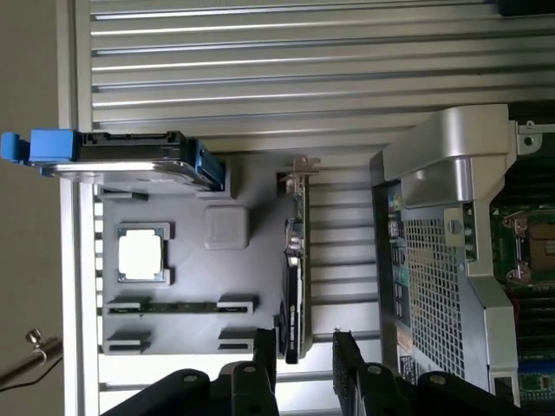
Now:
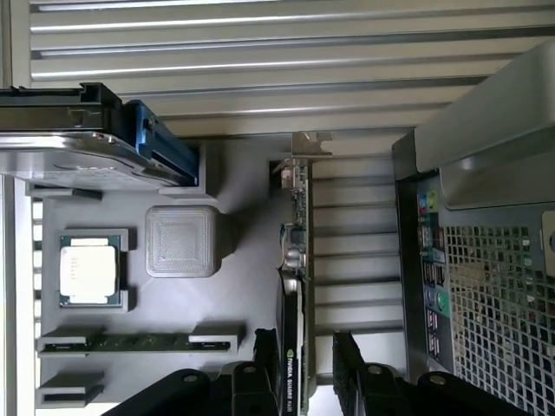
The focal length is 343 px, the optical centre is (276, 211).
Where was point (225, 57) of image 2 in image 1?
[241, 90]
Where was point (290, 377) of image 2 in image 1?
[292, 325]
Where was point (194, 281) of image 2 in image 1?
[220, 262]
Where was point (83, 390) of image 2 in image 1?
[138, 342]
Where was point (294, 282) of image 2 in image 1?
[295, 259]
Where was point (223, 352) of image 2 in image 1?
[242, 313]
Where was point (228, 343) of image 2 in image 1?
[246, 308]
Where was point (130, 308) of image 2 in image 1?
[171, 283]
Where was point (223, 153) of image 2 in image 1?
[241, 165]
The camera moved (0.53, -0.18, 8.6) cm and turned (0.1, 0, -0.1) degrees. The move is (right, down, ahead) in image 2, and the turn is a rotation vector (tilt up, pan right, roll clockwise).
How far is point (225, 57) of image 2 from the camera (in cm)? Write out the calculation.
In image 1: (241, 90)
Lens distortion: small
With the camera's turn undone = (241, 90) rotated by (-0.1, 0, 0.1) degrees = (241, 91)
Parallax in y = 91 - 57 = 34 px
Pixels from centre = 91 - 211 = -120 px
Depth = (focal length × move down - pixels from centre × move ahead) / parallax = (343 × (-0.18) - (-120) × 8.6) / 34 = (-61.74 - (-1032)) / 34 = 970.26 / 34 = 28.5 cm
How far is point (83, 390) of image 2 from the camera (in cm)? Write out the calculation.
In image 1: (138, 342)
Lens distortion: small
With the camera's turn undone = (138, 342) rotated by (-0.1, 0, 0.1) degrees = (138, 342)
Parallax in x = 138 - 83 = 55 px
Pixels from centre = 138 - 276 = -138 px
Depth = (focal length × move right - pixels from centre × move ahead) / parallax = (343 × 0.53 - (-138) × 8.6) / 55 = (181.79 - (-1186.8)) / 55 = 1368.59 / 55 = 24.9 cm
